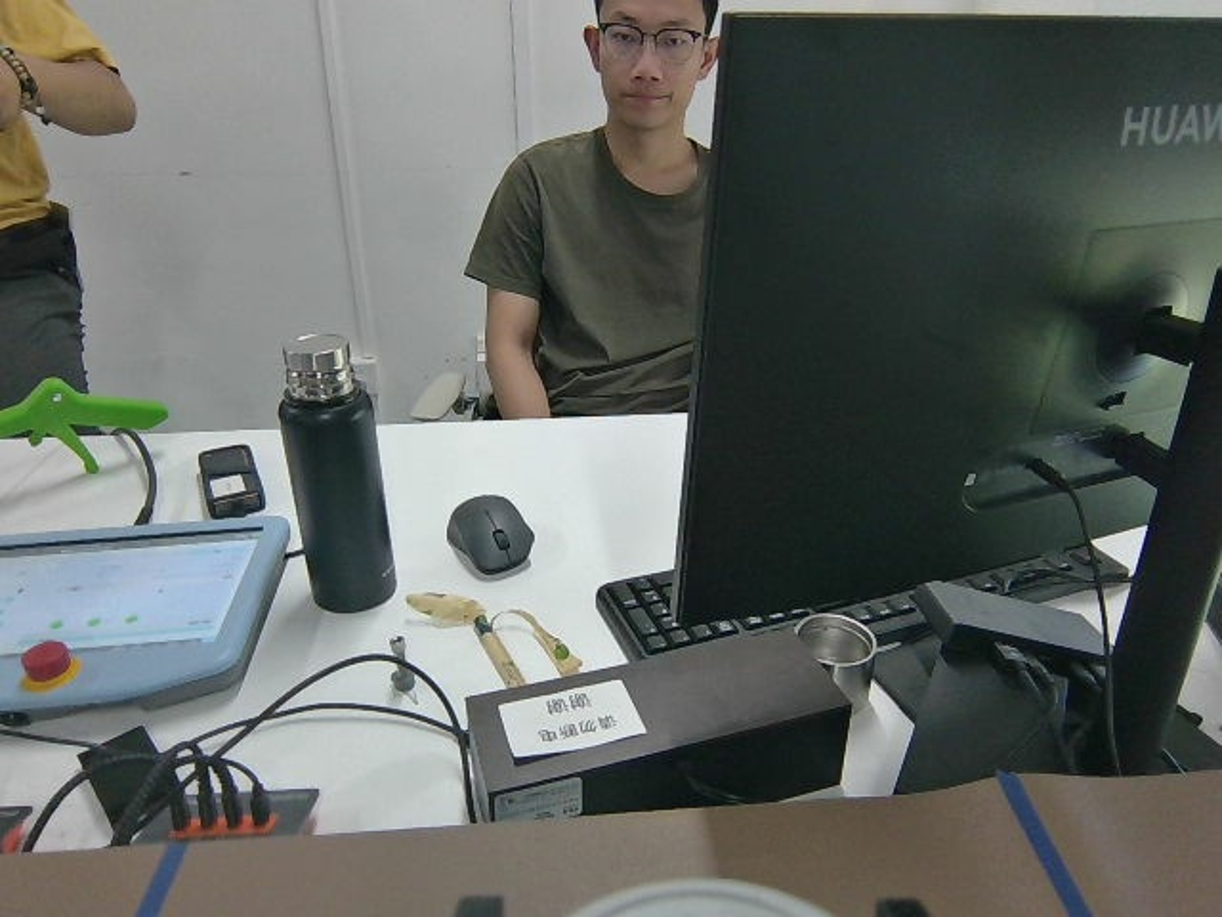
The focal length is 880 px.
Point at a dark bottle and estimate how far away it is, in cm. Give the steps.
Location: (329, 430)
Edges: (316, 336), (352, 610)
Size in pixels = √((352 − 316)² + (610 − 336)²) = 276 px
Real size ≈ 22.9 cm
Depth = focal length × real size ÷ size in pixels = 880 × 22.9 ÷ 276 = 73.0 cm
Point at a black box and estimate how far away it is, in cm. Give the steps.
Location: (745, 717)
Edges: (472, 753), (849, 705)
Size in pixels = √((849 − 472)² + (753 − 705)²) = 380 px
Real size ≈ 22.9 cm
Depth = focal length × real size ÷ size in pixels = 880 × 22.9 ÷ 380 = 53.0 cm
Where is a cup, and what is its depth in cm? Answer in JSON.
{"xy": [842, 644], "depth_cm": 64.1}
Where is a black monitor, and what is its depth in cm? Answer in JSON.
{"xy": [957, 205], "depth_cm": 41.9}
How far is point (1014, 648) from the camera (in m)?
0.613
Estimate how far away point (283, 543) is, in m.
0.779
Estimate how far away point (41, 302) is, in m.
1.290
